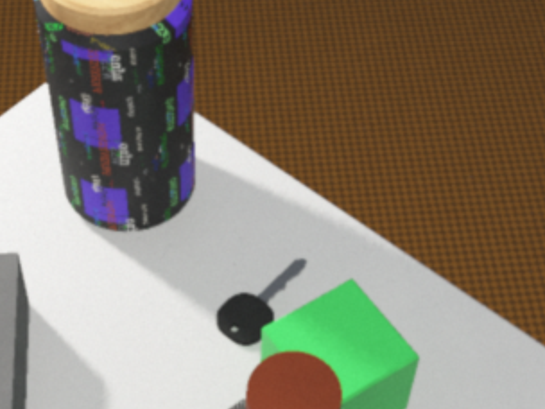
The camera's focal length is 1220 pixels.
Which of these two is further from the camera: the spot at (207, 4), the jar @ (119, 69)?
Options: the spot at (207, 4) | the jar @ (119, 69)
the spot at (207, 4)
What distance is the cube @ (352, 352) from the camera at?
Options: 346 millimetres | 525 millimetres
525 millimetres
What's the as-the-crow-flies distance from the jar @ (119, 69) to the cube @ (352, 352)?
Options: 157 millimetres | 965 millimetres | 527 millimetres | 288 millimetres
157 millimetres
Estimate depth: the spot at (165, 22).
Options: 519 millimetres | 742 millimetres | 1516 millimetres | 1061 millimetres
519 millimetres
